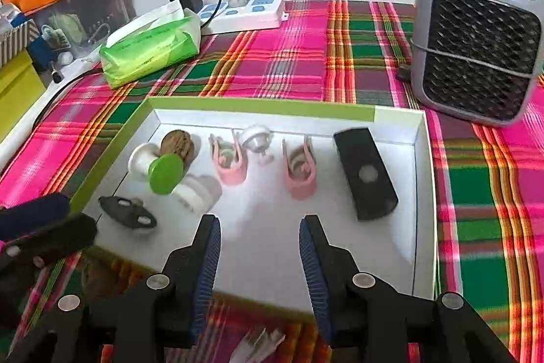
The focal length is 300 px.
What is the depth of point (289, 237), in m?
0.187
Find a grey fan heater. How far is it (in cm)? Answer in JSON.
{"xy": [483, 22], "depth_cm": 15.6}
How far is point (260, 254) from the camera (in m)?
0.182
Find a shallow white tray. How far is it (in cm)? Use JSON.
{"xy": [260, 267], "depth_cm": 17.6}
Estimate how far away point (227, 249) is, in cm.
18.8
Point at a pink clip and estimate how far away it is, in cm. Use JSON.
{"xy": [298, 163], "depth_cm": 20.7}
